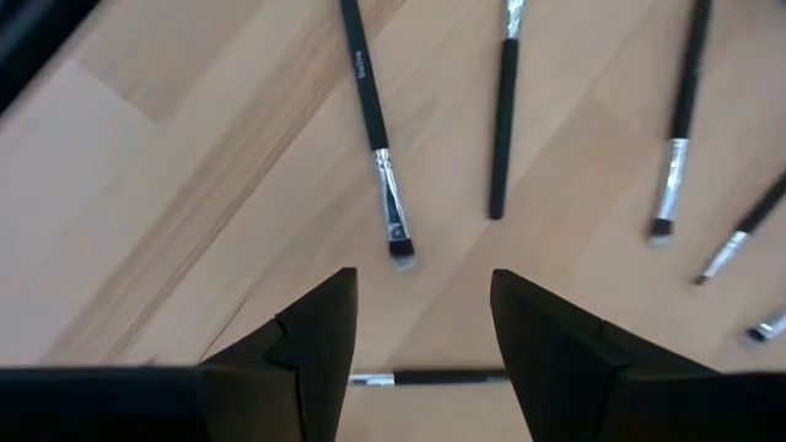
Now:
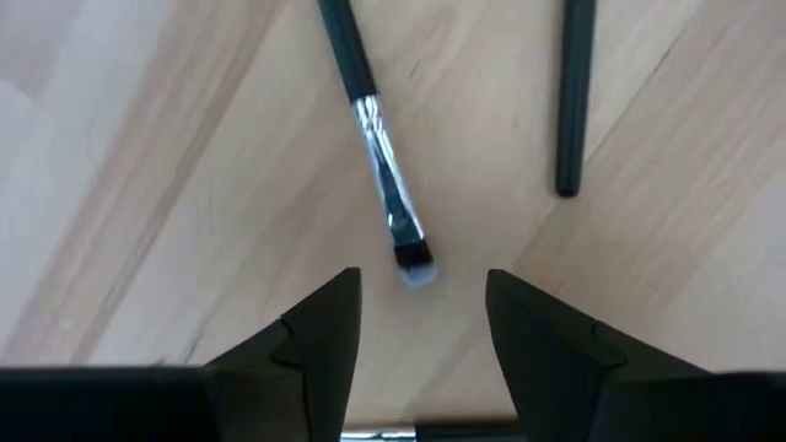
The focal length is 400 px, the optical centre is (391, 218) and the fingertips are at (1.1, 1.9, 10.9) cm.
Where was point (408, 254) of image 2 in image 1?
[397, 249]
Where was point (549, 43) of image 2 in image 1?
[488, 130]
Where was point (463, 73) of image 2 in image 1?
[437, 142]
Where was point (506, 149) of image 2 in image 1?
[458, 189]
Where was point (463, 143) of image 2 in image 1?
[436, 181]
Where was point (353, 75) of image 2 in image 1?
[376, 132]
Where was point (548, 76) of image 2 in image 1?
[486, 148]
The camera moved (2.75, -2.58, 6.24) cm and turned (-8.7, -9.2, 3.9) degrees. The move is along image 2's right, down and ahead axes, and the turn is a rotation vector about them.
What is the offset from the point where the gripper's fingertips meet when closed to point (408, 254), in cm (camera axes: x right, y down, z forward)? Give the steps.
Match in image 1: (397, 249)
Lens distortion: small
Without the rotation = (397, 249) rotated by (8.7, 9.2, -3.9) degrees = (462, 185)
Disparity in y = 185 − 254 = -69 px
Pixels from centre = 185 − 218 = -33 px
Depth = (focal length × move down − pixels from centre × move ahead) ÷ disparity = (400 × (-2.58) − (-33) × 6.24) ÷ (-69) = (-1032 − (-205.92)) ÷ (-69) = -826.08 ÷ (-69) = 12.0 cm
Right of the camera = (x − centre x) × depth ÷ focal length = (408 − 391) × 12.0 ÷ 400 = 0.5 cm
Down from the camera = (y − centre y) × depth ÷ focal length = (254 − 218) × 12.0 ÷ 400 = 1.1 cm
Offset = (right, down, depth) − fingertips = (0.5, 1.1, 12.0) − (1.1, 1.9, 10.9) = (-0.6, -0.8, 1.1) cm
If I closed now, would that point be between the fingertips? maybe
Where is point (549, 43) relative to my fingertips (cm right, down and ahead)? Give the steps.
Match in image 1: (488, 130)
Lens distortion: small
Without the rotation = (488, 130) rotated by (8.7, 9.2, -3.9) degrees = (557, 47)
Disparity in x = 557 − 549 = 8 px, too small to triangulate
Depth ≈ 10.7 cm
Right of the camera = (x − centre x) × depth ÷ focal length = (549 − 391) × 10.7 ÷ 400 = 4.2 cm
Down from the camera = (y − centre y) × depth ÷ focal length = (43 − 218) × 10.7 ÷ 400 = -4.7 cm
Offset = (right, down, depth) − fingertips = (4.2, -4.7, 10.7) − (1.1, 1.9, 10.9) = (3.1, -6.6, -0.2) cm
If I closed now, would that point be between the fingertips? no
